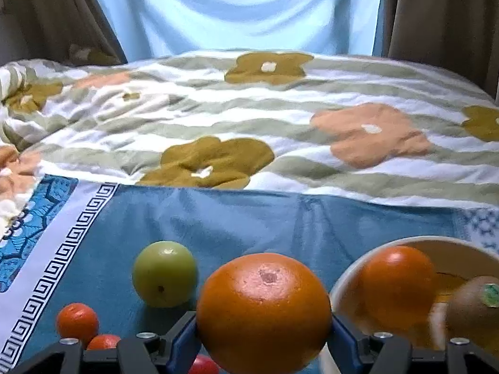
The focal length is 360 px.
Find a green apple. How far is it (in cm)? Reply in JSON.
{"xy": [163, 272], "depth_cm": 26.0}
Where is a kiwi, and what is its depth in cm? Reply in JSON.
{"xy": [477, 306], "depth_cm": 22.1}
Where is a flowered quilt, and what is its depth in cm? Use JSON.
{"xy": [257, 133], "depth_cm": 79.3}
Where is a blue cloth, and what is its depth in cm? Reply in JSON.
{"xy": [248, 224], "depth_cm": 34.7}
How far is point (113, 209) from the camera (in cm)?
37.7
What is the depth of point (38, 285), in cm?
30.5
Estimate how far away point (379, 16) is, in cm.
118.1
